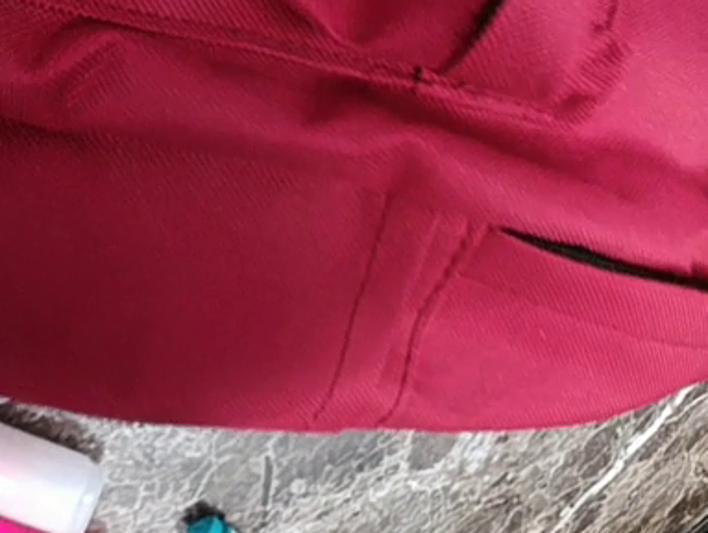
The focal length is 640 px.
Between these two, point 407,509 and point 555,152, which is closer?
point 555,152

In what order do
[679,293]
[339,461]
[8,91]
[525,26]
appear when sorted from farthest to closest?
[339,461], [679,293], [525,26], [8,91]

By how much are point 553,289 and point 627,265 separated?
20 mm

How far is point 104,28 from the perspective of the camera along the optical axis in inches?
3.91

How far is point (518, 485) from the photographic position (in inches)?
7.80

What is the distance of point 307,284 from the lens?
0.13m

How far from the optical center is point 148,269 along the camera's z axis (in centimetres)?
11.4

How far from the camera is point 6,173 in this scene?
0.325 ft

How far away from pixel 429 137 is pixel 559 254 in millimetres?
41

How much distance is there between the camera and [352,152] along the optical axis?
0.11 metres

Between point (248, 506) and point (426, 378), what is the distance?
0.07m

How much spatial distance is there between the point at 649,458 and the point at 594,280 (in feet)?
0.41

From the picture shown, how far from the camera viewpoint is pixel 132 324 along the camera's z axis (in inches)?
4.51

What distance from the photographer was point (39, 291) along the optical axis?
0.10m

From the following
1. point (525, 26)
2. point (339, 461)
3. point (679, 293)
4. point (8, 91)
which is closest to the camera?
point (8, 91)

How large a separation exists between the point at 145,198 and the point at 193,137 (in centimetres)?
1.4

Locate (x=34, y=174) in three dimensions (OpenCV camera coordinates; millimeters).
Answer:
(-56, -16, 101)

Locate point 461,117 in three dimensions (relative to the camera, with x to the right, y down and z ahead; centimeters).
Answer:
(2.0, -2.8, 11.6)

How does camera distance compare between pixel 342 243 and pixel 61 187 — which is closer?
pixel 61 187

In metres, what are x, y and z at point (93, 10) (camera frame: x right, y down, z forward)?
(-0.045, -0.044, 0.097)

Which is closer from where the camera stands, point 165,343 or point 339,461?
point 165,343

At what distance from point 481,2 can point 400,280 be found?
0.06m

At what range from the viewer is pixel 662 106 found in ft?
0.45
